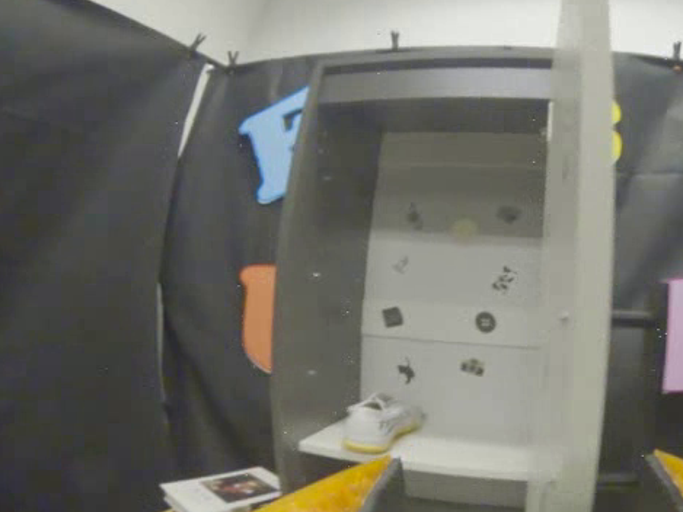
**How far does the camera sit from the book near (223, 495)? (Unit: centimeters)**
82.6 centimeters

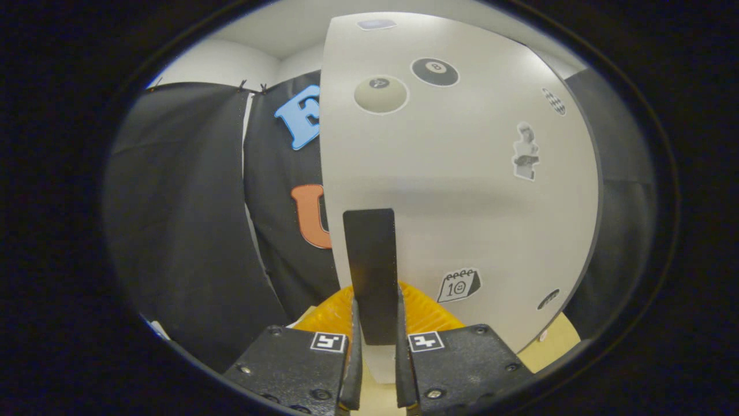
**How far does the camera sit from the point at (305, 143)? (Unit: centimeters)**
74.1 centimeters

